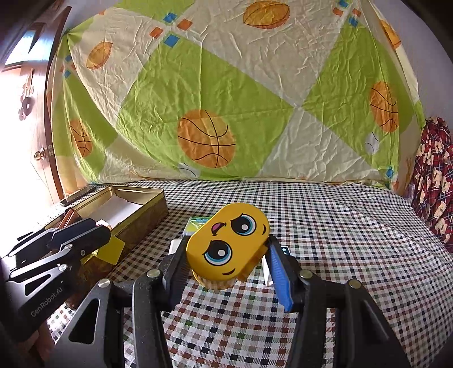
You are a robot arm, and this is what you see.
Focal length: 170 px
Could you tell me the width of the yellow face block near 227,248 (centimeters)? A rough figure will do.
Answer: About 4 centimeters
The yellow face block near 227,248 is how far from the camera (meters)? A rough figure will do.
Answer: About 0.10 meters
